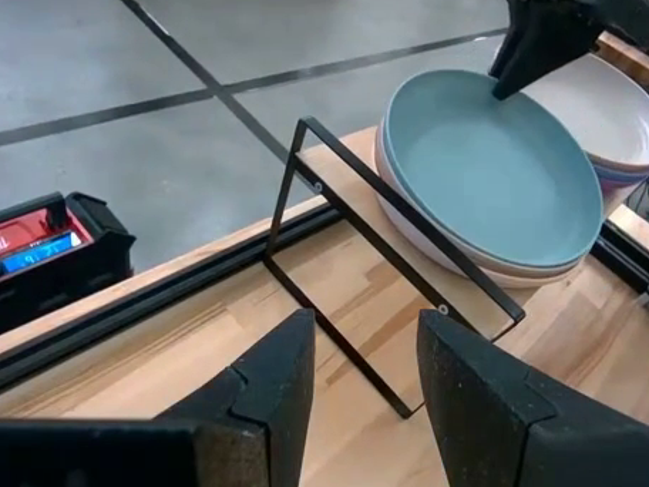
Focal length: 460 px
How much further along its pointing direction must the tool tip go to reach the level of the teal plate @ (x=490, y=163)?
It's 27.9 centimetres.
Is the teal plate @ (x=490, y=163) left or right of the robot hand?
Should be right.
